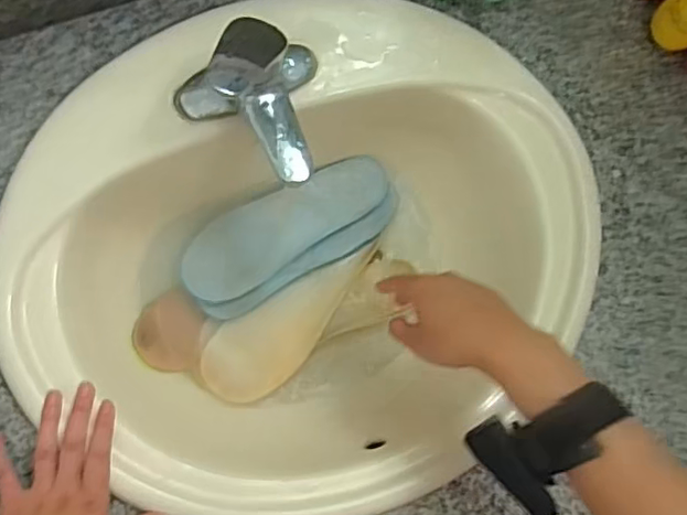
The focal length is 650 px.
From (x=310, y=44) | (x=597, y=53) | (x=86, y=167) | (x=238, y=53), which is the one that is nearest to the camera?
(x=238, y=53)

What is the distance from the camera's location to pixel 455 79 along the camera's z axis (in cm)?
61.5

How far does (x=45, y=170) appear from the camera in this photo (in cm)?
52.4

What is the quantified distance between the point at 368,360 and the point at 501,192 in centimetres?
20.9

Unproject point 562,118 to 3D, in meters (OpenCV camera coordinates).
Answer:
(0.195, -0.125, 0.617)

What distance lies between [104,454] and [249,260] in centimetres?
23.6

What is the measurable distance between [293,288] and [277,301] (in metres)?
0.022

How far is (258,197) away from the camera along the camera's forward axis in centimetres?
65.7

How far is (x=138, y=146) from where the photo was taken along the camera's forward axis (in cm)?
54.2

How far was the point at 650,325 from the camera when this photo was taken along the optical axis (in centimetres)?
62.6

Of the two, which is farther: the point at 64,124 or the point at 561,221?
the point at 561,221

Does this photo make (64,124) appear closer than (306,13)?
Yes

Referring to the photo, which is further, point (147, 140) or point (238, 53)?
point (147, 140)

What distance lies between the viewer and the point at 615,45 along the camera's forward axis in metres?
0.655

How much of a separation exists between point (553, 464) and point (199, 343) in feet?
1.151

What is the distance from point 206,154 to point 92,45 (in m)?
0.138

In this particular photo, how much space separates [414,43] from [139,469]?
44.2 centimetres

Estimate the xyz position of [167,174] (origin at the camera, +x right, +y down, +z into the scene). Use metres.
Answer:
(-0.159, -0.074, 0.572)

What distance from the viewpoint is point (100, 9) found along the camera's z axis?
1.859 feet

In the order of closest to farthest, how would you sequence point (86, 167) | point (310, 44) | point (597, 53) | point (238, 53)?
point (238, 53), point (86, 167), point (310, 44), point (597, 53)

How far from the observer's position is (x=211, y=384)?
62.6cm

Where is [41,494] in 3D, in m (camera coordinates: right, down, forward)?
(-0.227, 0.178, 0.465)

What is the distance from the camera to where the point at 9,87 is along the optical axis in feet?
1.784
